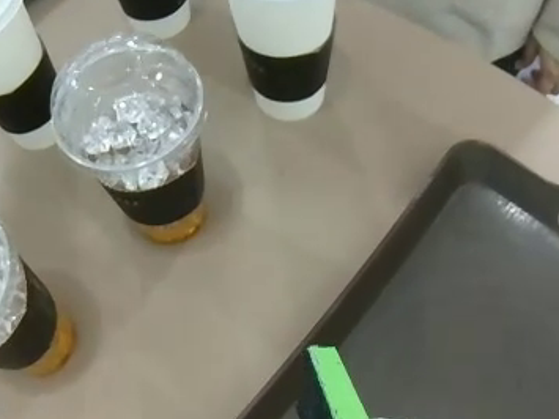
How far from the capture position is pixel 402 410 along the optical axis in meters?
0.37

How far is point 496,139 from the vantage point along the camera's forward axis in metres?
0.46

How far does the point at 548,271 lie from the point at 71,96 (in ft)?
1.17

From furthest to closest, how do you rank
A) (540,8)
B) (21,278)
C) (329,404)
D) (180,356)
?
1. (540,8)
2. (180,356)
3. (21,278)
4. (329,404)

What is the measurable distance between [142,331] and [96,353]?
1.52 inches

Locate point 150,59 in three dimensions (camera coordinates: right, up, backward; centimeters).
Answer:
(-7.0, 8.3, -29.9)

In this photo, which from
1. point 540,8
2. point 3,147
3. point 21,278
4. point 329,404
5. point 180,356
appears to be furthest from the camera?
point 540,8

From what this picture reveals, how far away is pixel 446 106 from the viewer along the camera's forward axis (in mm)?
478

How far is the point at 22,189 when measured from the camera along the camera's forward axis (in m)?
0.46

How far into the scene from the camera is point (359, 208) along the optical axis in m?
0.44

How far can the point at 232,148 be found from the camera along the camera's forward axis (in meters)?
0.47

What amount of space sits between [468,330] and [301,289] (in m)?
0.13

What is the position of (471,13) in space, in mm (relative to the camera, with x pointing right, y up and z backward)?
(206, 201, -554)

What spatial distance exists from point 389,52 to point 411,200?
0.557 feet

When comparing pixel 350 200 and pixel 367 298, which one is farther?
pixel 350 200

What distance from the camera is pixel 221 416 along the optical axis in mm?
375

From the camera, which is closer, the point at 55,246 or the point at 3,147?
the point at 55,246

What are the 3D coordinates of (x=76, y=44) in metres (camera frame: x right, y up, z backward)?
(-0.204, 0.168, -0.538)

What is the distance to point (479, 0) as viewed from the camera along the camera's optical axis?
21.03 inches

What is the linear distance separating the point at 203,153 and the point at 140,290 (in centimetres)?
12.7

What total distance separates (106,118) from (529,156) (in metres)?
0.35

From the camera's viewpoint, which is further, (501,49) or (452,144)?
(501,49)

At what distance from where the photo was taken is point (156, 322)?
407 mm
